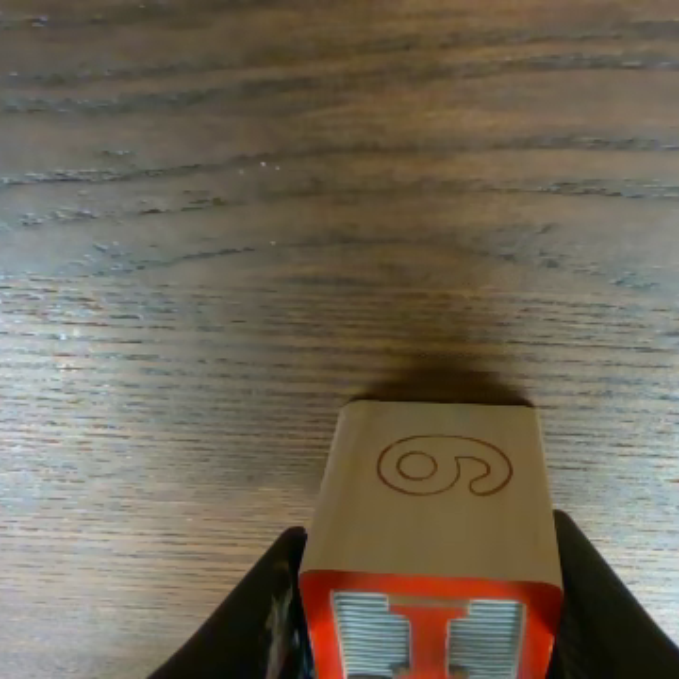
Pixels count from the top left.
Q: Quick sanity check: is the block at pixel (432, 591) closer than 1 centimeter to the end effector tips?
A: nope
